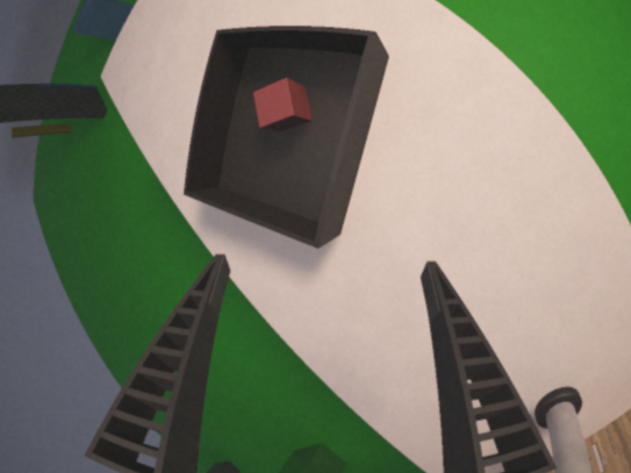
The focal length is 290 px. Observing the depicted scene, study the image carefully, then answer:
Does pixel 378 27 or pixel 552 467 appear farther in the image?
pixel 378 27

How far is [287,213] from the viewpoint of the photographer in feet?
1.391

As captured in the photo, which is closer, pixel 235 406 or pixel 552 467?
pixel 552 467

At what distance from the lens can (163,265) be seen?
5.864ft

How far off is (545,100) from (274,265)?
470mm

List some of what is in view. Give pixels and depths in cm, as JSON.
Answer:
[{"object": "block", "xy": [281, 106], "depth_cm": 34.3}, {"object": "bin", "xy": [294, 156], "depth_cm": 41.0}]

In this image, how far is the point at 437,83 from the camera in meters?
0.307

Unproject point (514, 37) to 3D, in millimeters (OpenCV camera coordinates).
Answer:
(725, -760, 713)

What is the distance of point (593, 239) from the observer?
0.254 meters

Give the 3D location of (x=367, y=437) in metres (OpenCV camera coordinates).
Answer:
(0.293, 1.193, 1.400)

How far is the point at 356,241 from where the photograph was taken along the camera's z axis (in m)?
0.402

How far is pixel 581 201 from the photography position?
0.836ft

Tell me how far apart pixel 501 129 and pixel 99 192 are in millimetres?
2813

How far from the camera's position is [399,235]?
37.4 cm

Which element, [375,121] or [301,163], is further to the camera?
[301,163]

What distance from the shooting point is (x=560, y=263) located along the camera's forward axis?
282mm

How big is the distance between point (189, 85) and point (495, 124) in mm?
524

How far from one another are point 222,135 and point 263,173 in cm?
10.1
